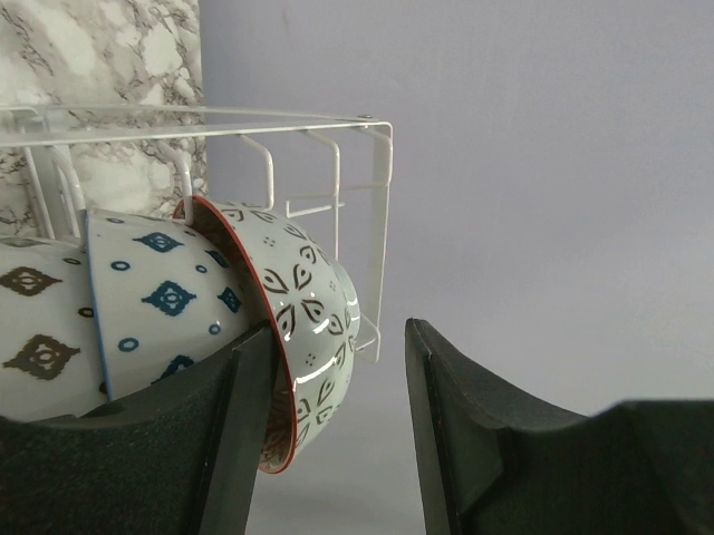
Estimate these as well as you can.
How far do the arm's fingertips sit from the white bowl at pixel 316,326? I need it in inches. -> 0.3 in from the fingertips.
